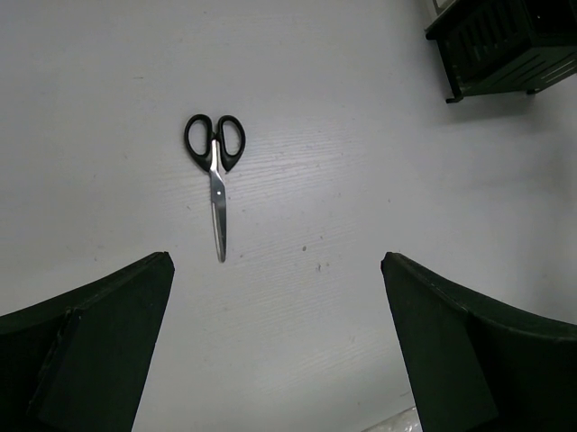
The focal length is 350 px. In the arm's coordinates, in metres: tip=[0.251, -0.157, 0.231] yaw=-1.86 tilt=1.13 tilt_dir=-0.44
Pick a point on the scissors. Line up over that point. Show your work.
Scissors: at (215, 157)
Where the gripper would land: (219, 282)
Gap right in the picture ~ -0.010 m
Gap up in the picture ~ 0.131 m
Picture right, in the arm's axes = (cos(yaw), sin(yaw)) = (cos(-1.86), sin(-1.86)) = (-0.285, -0.958)
Picture up, in the arm's axes = (-sin(yaw), cos(yaw)) = (0.958, -0.285)
Move = gap right * picture right + gap up * picture up = -0.010 * (-0.285, -0.958) + 0.131 * (0.958, -0.285) = (0.128, -0.028) m
Goal = tip + move = (0.251, -0.157) + (0.128, -0.028) = (0.379, -0.185) m
Distance to move = sqrt(0.128**2 + (-0.028)**2) = 0.131 m
Already lined up (within 0.02 m)? 0.131 >= 0.02, so no
